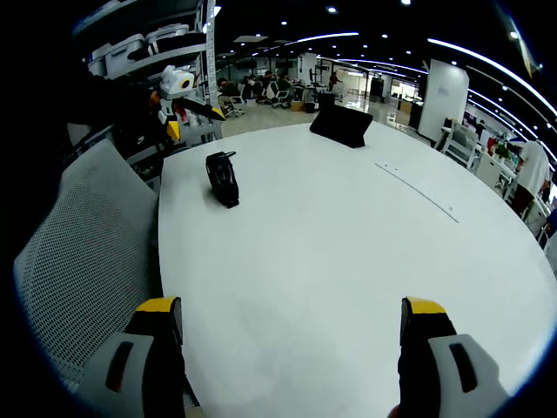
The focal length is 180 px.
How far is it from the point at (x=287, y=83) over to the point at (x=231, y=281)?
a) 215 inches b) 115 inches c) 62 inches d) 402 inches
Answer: a)
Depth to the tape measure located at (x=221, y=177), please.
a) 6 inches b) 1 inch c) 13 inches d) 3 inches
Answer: c)
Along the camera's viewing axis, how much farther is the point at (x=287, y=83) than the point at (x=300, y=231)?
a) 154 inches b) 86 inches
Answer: a)
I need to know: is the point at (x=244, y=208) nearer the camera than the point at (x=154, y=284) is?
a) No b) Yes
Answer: a)
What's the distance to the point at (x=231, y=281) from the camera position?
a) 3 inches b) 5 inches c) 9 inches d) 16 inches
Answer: c)
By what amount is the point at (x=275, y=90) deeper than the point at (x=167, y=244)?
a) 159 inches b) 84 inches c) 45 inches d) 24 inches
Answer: a)
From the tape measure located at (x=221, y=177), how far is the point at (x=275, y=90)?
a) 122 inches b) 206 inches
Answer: b)
